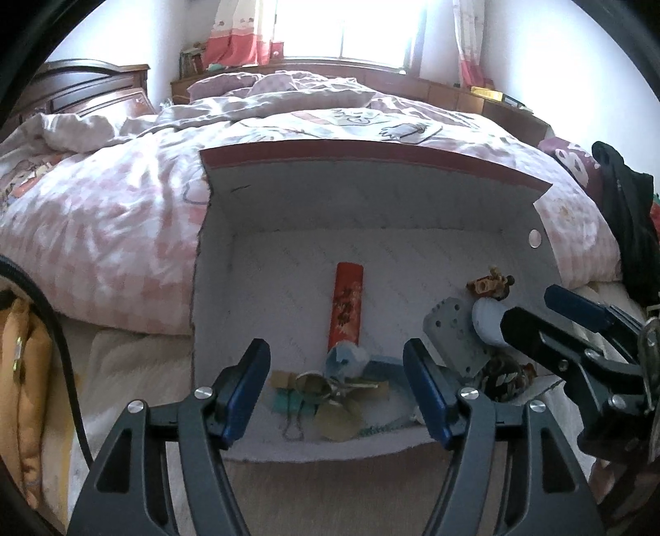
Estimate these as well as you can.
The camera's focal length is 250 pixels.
[request] Figure out whether point <223, 228> or point <235, 114> is nearer the camera.
[reply] point <223, 228>
[request] please estimate depth for the open white box at pixel <412, 215>
Give it in m. Just the number.
[reply] 0.201
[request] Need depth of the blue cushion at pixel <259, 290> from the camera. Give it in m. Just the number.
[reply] not in frame
[request] Find a bed. Give the pixel, then the depth in m.
[reply] <123, 205>, 0.181 m
[request] At which pixel can you see a round brass tag, and how far away, in m?
[reply] <336, 422>, 0.140 m
